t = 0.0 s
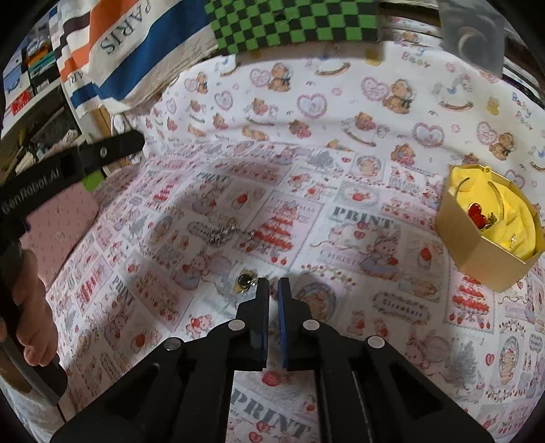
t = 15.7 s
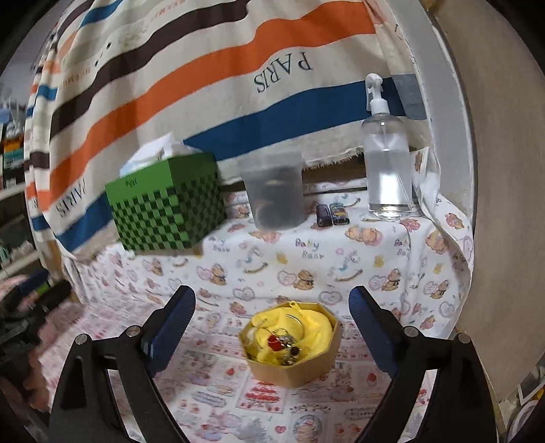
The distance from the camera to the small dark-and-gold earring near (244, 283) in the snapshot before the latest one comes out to 151mm.
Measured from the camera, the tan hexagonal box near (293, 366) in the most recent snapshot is 178mm away.
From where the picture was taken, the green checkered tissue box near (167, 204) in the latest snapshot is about 267mm away.
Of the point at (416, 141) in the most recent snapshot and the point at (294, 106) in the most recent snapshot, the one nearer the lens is the point at (416, 141) in the most recent snapshot.
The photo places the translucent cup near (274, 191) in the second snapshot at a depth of 277mm.
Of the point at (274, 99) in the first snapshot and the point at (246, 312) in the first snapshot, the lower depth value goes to the point at (246, 312) in the first snapshot.
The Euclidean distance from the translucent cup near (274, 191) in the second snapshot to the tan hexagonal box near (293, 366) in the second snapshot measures 215mm.
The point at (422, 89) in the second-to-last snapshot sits 125mm from the camera.
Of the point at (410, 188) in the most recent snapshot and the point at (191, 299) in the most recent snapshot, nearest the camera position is the point at (191, 299) in the most recent snapshot.
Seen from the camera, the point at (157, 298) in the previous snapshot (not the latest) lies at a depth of 152mm.
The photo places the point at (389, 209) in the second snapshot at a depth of 280mm.
